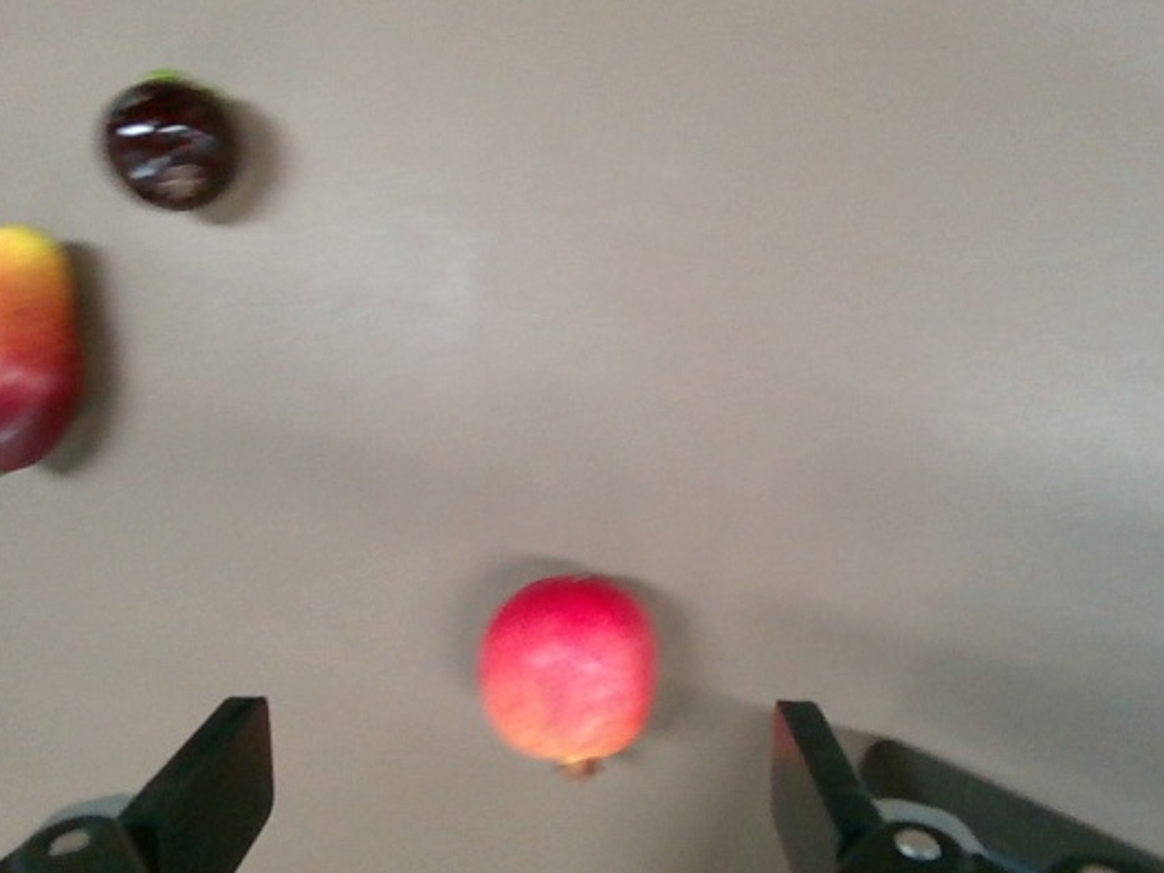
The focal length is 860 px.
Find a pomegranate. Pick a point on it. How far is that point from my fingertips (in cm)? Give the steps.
Where the fingertips would meet: pixel (521, 745), depth ≈ 16.4 cm
Pomegranate: pixel (570, 643), depth ≈ 34.1 cm
Ahead = object depth - fingertip depth = 34.1 - 16.4 = 17.7 cm
Right of the fingertips ≈ 0.9 cm
Down from the fingertips ≈ 2.6 cm
Straight-line distance = √(ahead² + right² + down²) = √(17.7² + 0.9² + 2.6²) = 17.9 cm
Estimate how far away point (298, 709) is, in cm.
43.8
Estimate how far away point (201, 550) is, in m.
0.443
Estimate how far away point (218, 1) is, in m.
0.426
